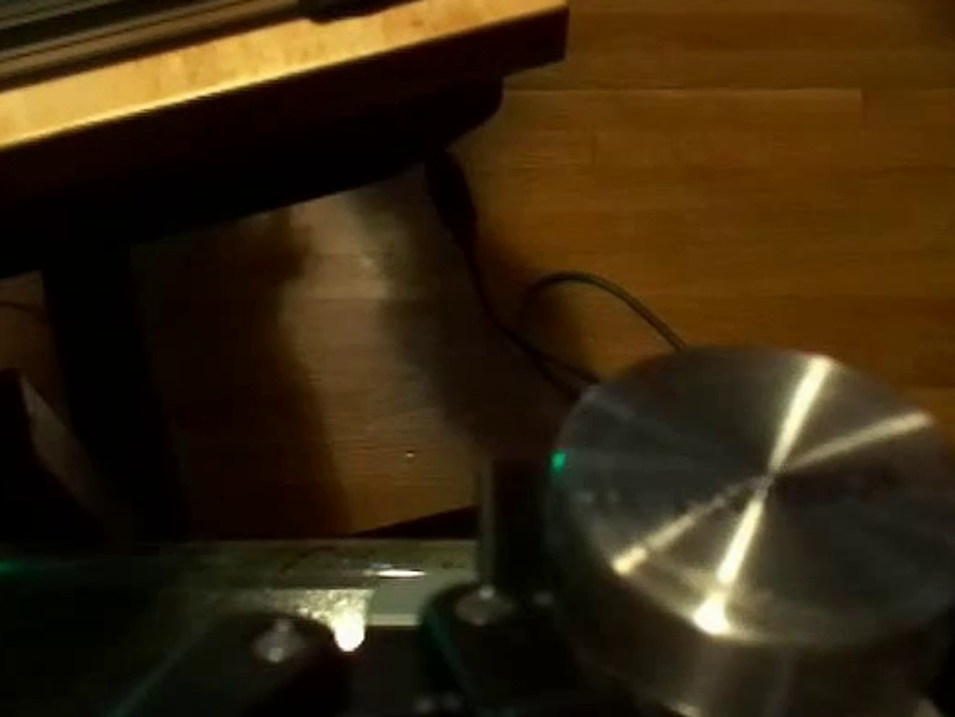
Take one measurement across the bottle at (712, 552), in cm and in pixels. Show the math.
Real span ~ 4.4 cm
Edges: (547, 472), (943, 664)
Span in the image = sqrt((943 - 547)**2 + (664 - 472)**2) = 440 px
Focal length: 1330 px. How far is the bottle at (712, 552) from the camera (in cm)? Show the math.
Depth = focal length * real span / span in the image = 1330 * 4.4 / 440 = 13.3 cm
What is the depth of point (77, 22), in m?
0.398
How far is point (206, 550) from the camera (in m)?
0.350
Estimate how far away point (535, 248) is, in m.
1.406
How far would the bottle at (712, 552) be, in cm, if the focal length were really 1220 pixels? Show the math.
Depth = focal length * real span / span in the image = 1220 * 4.4 / 440 = 12.2 cm
